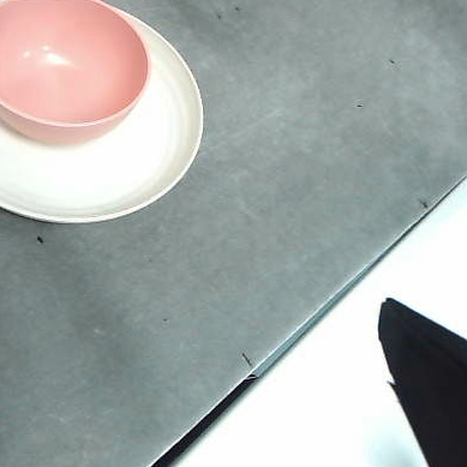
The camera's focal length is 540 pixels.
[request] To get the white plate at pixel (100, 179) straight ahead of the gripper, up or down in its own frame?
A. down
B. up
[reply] A
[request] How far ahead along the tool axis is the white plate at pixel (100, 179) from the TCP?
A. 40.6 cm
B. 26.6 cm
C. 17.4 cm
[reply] B
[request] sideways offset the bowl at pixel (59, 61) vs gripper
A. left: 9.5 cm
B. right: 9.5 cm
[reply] A
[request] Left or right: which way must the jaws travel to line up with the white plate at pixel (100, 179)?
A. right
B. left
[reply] B
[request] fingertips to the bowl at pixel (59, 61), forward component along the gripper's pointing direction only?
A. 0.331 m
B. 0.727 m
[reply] A
